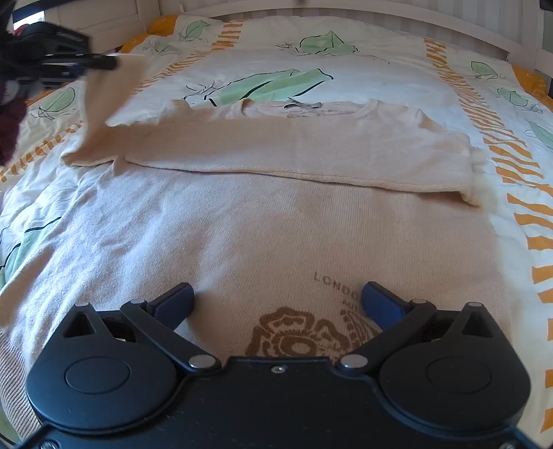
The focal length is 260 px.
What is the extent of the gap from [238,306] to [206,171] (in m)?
0.137

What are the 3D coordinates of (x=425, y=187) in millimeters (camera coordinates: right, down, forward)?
(110, -30, 173)

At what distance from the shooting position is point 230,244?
150 mm

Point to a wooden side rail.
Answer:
(103, 20)

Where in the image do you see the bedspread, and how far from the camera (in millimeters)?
(345, 79), 407 millimeters

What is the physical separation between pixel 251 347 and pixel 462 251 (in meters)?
0.138

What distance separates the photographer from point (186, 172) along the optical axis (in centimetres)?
22.1

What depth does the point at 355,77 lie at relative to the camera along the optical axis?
42.0 centimetres

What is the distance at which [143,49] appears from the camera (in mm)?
714

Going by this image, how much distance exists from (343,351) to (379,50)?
93.7 centimetres

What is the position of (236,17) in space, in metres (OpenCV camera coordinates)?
(-0.200, -0.959, 0.881)

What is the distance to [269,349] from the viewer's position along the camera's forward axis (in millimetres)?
105

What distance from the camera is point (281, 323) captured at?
11.4cm

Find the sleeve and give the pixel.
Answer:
[103, 114]

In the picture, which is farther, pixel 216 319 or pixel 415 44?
pixel 415 44

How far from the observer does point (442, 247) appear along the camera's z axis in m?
0.139

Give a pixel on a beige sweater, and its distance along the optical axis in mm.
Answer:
(276, 225), 160 mm

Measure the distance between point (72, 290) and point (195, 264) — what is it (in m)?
0.096

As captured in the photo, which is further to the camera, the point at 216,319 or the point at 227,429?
the point at 216,319

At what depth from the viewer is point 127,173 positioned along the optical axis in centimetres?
23.3

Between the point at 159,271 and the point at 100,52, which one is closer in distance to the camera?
the point at 159,271
